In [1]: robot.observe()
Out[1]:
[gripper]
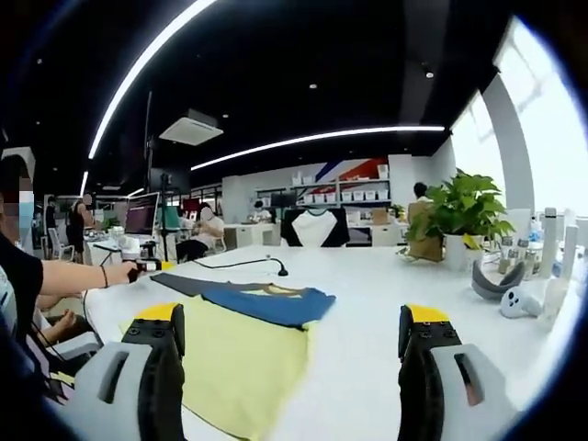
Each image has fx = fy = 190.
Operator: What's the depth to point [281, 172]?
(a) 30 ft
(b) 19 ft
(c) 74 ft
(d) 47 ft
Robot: (b) 19 ft
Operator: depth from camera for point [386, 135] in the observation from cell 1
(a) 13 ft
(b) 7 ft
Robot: (a) 13 ft
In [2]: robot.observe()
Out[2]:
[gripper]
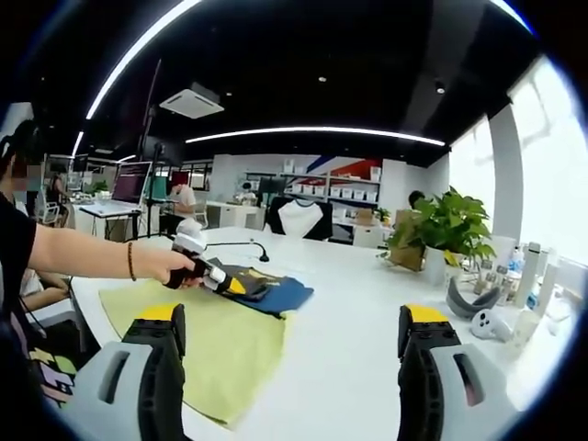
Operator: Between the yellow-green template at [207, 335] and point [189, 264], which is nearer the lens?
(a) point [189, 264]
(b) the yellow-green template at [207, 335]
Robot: (b) the yellow-green template at [207, 335]
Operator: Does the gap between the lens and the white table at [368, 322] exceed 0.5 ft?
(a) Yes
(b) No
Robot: (a) Yes
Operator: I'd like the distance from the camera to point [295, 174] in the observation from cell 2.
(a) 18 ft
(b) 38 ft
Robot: (a) 18 ft
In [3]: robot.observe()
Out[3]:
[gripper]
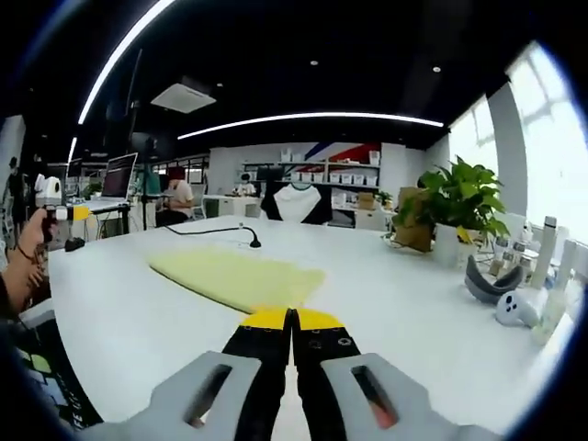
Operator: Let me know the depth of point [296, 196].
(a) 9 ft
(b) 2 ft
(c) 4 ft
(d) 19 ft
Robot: (c) 4 ft
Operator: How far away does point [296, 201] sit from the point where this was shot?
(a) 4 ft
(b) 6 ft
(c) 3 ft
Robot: (a) 4 ft
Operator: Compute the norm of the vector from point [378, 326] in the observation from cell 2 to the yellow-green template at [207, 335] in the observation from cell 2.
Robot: 1 ft
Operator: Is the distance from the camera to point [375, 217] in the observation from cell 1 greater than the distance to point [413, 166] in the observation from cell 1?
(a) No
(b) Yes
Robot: (a) No
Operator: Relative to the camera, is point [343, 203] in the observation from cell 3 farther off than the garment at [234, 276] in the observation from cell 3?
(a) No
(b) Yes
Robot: (b) Yes
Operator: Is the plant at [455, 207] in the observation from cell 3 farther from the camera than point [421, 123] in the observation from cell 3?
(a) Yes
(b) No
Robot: (b) No
